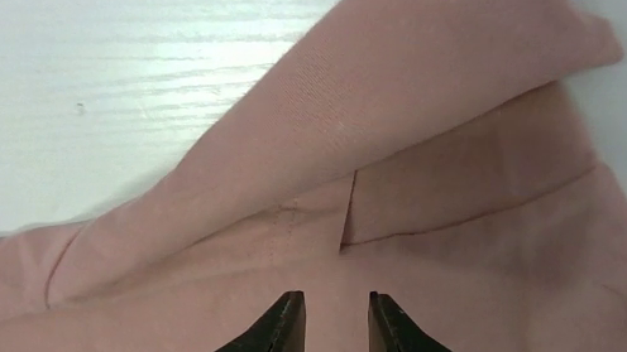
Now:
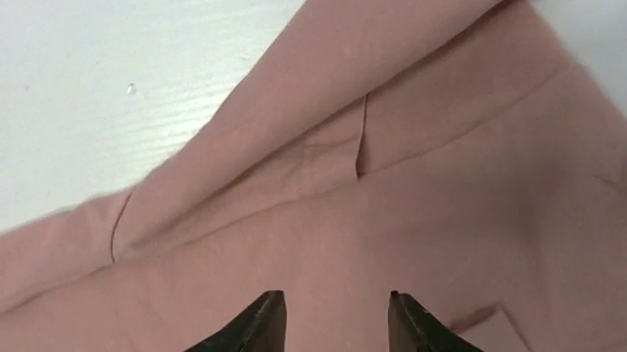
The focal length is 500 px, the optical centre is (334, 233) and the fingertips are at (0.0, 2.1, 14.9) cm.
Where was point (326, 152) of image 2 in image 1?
[306, 219]
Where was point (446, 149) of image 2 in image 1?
[444, 233]
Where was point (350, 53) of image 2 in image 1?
[343, 128]
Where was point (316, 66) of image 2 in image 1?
[303, 132]
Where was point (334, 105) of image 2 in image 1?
[319, 177]
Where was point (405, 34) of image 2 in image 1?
[413, 113]
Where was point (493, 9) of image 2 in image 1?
[522, 94]
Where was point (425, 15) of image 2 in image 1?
[440, 94]
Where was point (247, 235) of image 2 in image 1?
[206, 293]
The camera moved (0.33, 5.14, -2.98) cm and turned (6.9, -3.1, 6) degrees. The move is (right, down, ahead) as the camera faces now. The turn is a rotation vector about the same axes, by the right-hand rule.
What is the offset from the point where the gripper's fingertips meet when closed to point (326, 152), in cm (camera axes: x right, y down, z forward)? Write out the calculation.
Same point in image 1: (306, 219)
Lens distortion: small
Without the rotation = (306, 219) rotated by (-6.9, 3.1, -6) degrees = (335, 281)
Disparity in y = 281 - 152 = 129 px
Pixels from centre = 281 - 233 = 48 px
Depth = (focal length · move down - pixels from centre · move ahead) / disparity = (500 · 5.14 - 48 · (-2.98)) / 129 = (2570 - (-143.04)) / 129 = 2713.04 / 129 = 21.0 cm
Right of the camera = (x - centre x) · depth / focal length = (326 - 334) · 21.0 / 500 = -0.3 cm
Down from the camera = (y - centre y) · depth / focal length = (152 - 233) · 21.0 / 500 = -3.4 cm
Offset = (right, down, depth) - fingertips = (-0.3, -3.4, 21.0) - (0.0, 2.1, 14.9) = (-0.3, -5.5, 6.1) cm
Between the fingers? no
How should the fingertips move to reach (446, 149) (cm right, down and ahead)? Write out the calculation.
Same point in image 1: (444, 233)
Lens distortion: small
Without the rotation = (444, 233) rotated by (-6.9, 3.1, -6) degrees = (476, 281)
Disparity in y = 281 - 149 = 132 px
Pixels from centre = 281 - 233 = 48 px
Depth = (focal length · move down - pixels from centre · move ahead) / disparity = (500 · 5.14 - 48 · (-2.98)) / 132 = (2570 - (-143.04)) / 132 = 2713.04 / 132 = 20.6 cm
Right of the camera = (x - centre x) · depth / focal length = (446 - 334) · 20.6 / 500 = 4.6 cm
Down from the camera = (y - centre y) · depth / focal length = (149 - 233) · 20.6 / 500 = -3.5 cm
Offset = (right, down, depth) - fingertips = (4.6, -3.5, 20.6) - (0.0, 2.1, 14.9) = (4.6, -5.6, 5.7) cm
Between the fingers? no
